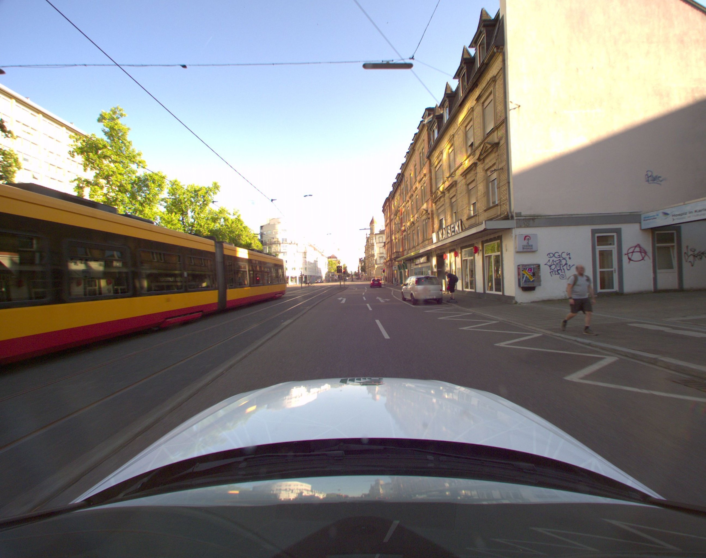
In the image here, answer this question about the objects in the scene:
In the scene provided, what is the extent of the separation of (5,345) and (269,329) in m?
4.60

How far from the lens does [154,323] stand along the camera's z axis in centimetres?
776

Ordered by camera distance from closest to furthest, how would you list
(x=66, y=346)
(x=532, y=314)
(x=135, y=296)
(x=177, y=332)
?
(x=66, y=346)
(x=135, y=296)
(x=177, y=332)
(x=532, y=314)

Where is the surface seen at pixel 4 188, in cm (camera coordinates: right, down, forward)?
(-601, -149, 449)

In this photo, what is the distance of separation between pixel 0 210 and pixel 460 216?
19.7 metres

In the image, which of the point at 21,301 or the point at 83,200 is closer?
the point at 21,301

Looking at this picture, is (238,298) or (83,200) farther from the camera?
(238,298)

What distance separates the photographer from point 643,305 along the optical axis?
9.52 m

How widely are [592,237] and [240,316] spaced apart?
16489 millimetres

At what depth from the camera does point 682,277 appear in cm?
1261

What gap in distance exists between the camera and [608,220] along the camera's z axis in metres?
12.6

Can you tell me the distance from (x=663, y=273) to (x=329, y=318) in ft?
52.7

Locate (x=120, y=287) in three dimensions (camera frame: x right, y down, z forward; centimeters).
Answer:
(-774, 31, 860)

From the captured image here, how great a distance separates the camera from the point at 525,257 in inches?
495

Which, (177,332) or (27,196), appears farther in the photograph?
(177,332)

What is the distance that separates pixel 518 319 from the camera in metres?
8.83

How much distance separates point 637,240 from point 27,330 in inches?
827

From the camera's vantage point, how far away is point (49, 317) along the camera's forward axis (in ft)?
16.4

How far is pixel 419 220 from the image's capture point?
2903cm

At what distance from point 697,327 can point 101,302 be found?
13.9 m

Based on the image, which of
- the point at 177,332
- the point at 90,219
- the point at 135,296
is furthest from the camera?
the point at 177,332

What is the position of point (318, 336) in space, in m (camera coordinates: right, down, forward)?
(-1.02, 1.50, 6.81)

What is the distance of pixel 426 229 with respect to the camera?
1064 inches
